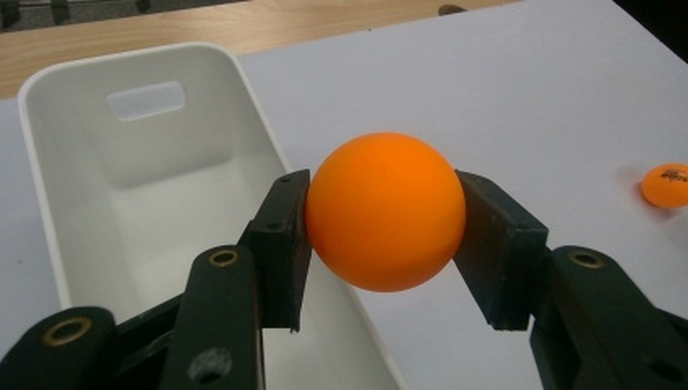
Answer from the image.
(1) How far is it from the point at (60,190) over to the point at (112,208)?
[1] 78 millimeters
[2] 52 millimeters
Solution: [1] 78 millimeters
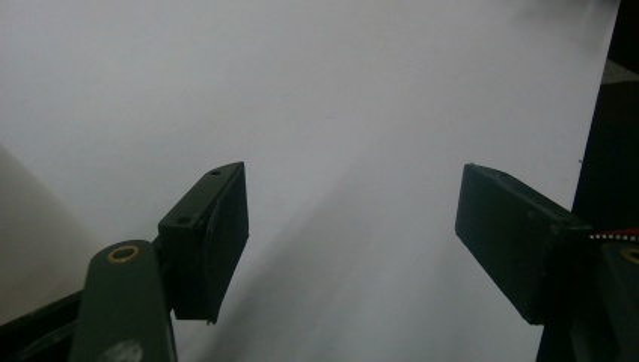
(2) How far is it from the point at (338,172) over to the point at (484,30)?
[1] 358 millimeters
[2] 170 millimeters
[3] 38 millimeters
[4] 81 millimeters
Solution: [2] 170 millimeters
